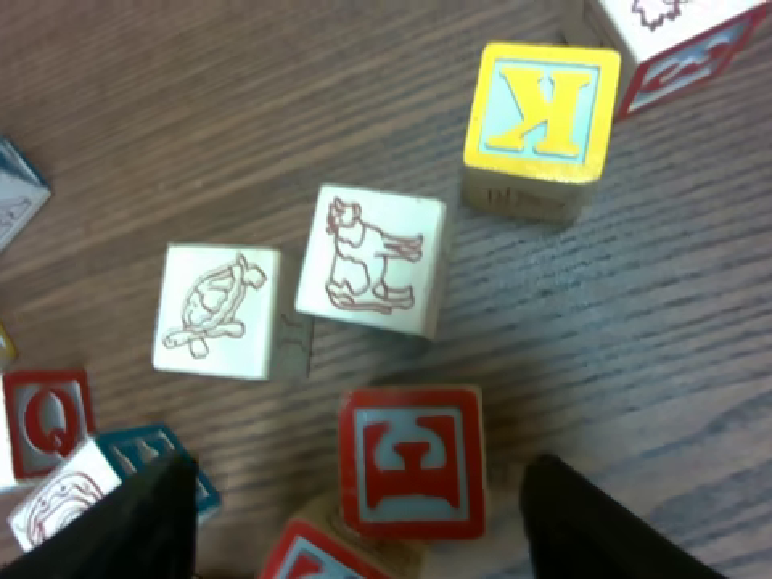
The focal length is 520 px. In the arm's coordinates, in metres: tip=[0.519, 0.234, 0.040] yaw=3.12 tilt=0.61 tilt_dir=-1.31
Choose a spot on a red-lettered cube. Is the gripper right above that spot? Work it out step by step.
Red-lettered cube: pixel (320, 549)
Going straight down, the gripper lands at: (386, 465)
Gap right in the image: about -0.014 m
Gap up in the image: about -0.018 m
Image right, in the arm's axes = (cos(yaw), sin(yaw)) = (cos(3.12), sin(3.12)) = (-1.000, 0.022)
Image up, in the arm's axes = (-sin(yaw), cos(yaw)) = (-0.022, -1.000)
Move = gap right * image right + gap up * image up = -0.014 * (-1.000, 0.022) + (-0.018) * (-0.022, -1.000) = (0.014, 0.018) m
Target = tip + move = (0.519, 0.234) + (0.014, 0.018) = (0.533, 0.252) m
Distance to move = sqrt(0.014^2 + 0.018^2) = 0.023 m
Lined up (within 0.02 m)? 0.023 >= 0.02, so no
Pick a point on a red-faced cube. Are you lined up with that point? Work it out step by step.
Red-faced cube: pixel (409, 428)
Going straight down, the gripper lands at: (386, 465)
Gap right in the image: about 0.005 m
Gap up in the image: about 0.007 m
Image right, in the arm's axes = (cos(yaw), sin(yaw)) = (cos(3.12), sin(3.12)) = (-1.000, 0.022)
Image up, in the arm's axes = (-sin(yaw), cos(yaw)) = (-0.022, -1.000)
Move = gap right * image right + gap up * image up = 0.005 * (-1.000, 0.022) + 0.007 * (-0.022, -1.000) = (-0.005, -0.007) m
Target = tip + move = (0.519, 0.234) + (-0.005, -0.007) = (0.514, 0.227) m
Distance to move = sqrt((-0.005)^2 + (-0.007)^2) = 0.009 m
Lined up (within 0.02 m)? 0.009 < 0.02, so yes
